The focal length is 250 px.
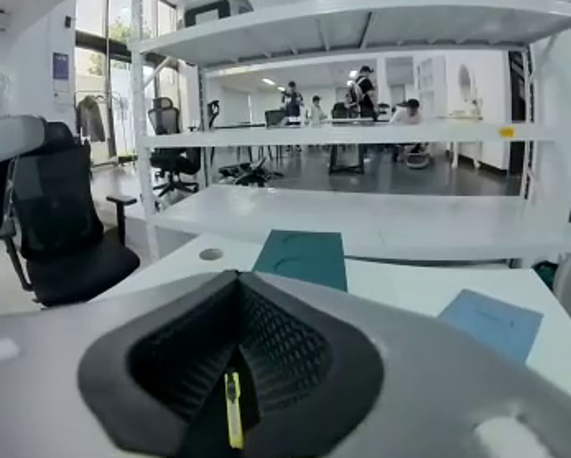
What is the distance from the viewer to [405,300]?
0.456 m

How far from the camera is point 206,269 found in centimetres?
54.6

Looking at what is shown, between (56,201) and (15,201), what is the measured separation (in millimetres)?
224

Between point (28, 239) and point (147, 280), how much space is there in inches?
43.42

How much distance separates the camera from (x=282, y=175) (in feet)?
10.820

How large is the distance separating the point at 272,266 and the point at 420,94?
5187mm

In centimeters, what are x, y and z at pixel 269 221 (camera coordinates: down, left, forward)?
(-2.9, 6.7, 104.8)

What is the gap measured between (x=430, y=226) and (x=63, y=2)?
5.469 m

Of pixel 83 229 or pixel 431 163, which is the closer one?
pixel 83 229

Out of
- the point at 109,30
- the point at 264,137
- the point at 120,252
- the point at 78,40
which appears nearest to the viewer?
the point at 264,137

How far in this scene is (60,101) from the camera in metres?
2.629

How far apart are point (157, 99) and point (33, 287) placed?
283.0 cm

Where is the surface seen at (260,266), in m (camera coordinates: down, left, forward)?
(0.063, 0.041, 0.435)

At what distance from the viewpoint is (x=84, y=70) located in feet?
9.546

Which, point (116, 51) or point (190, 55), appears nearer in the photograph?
point (190, 55)

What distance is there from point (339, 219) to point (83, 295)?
3.746 feet

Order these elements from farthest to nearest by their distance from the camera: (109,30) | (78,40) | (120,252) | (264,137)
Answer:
(109,30)
(78,40)
(120,252)
(264,137)

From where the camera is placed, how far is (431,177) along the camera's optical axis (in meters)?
2.937

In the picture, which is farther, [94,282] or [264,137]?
[94,282]

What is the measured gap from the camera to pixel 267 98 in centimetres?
694.8

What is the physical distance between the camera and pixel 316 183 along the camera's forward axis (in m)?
2.884

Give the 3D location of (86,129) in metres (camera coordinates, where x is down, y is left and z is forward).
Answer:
(-1.601, 3.579, 3.344)

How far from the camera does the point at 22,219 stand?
2.865 ft
